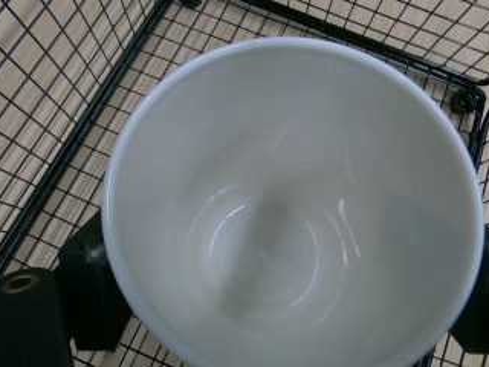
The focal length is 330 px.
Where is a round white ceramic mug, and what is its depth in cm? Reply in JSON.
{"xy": [288, 198], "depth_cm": 10.9}
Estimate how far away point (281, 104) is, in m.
0.083
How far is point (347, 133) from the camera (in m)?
0.084
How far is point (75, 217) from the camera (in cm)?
17.1
